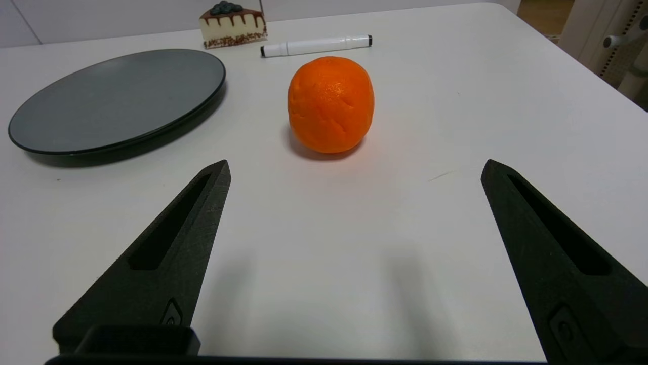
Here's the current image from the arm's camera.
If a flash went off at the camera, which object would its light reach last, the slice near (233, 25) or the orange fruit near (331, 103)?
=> the slice
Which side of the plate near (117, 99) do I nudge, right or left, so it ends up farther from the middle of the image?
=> right
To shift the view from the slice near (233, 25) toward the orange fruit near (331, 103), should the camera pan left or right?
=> right
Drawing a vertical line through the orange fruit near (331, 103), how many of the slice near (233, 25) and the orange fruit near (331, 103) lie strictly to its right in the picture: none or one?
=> none
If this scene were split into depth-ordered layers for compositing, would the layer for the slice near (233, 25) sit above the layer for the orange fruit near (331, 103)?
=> no
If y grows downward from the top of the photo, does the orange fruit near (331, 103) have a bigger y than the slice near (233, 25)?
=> yes
